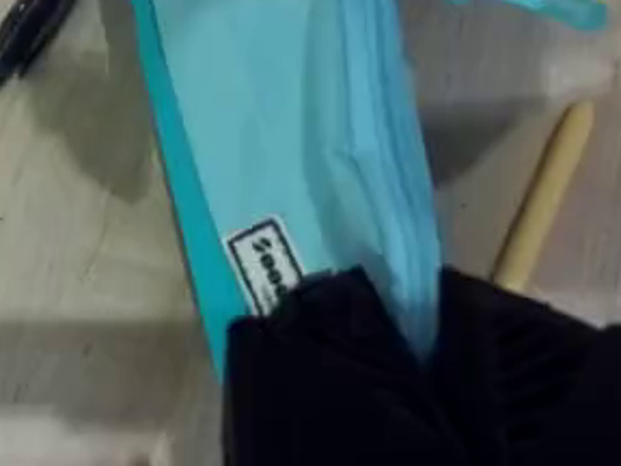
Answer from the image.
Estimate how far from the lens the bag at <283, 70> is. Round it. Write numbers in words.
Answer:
twenty centimetres
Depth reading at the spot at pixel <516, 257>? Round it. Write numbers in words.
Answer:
twenty-eight centimetres
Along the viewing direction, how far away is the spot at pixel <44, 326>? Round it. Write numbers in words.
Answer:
twenty-five centimetres
